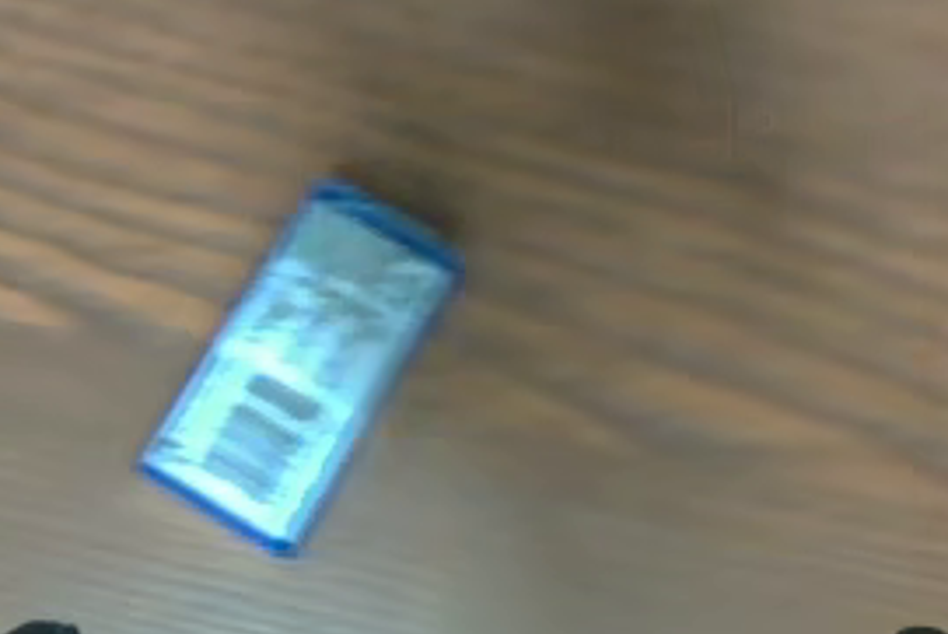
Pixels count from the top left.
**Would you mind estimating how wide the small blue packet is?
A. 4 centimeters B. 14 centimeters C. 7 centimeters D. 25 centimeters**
A. 4 centimeters

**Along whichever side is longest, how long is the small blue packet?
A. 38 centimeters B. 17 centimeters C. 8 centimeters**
C. 8 centimeters

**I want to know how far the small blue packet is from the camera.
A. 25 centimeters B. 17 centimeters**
A. 25 centimeters

